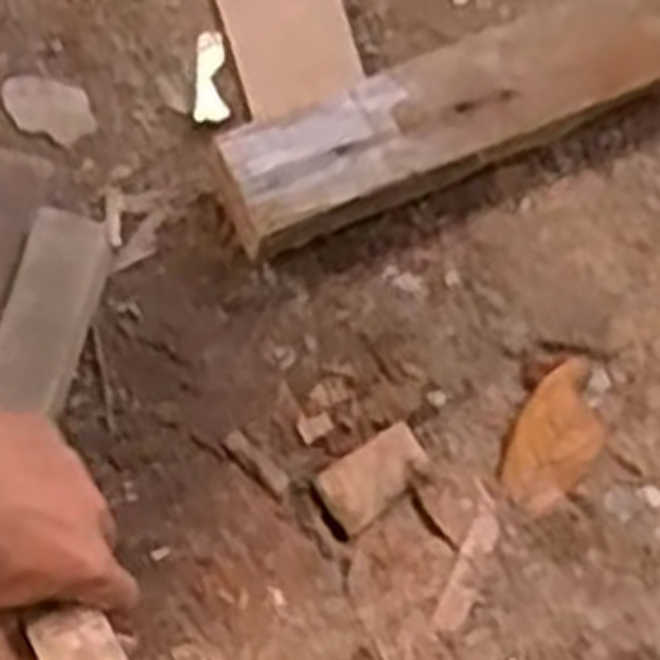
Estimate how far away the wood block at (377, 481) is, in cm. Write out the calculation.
Edges: (324, 515), (420, 443)
True span ≈ 6.2 cm
Span in pixels = √((420 − 324)² + (515 − 443)²) = 120 px
Focal length ≈ 1490 px
Depth = focal length × true span ÷ span in pixels = 1490 × 6.2 ÷ 120 = 77.0 cm
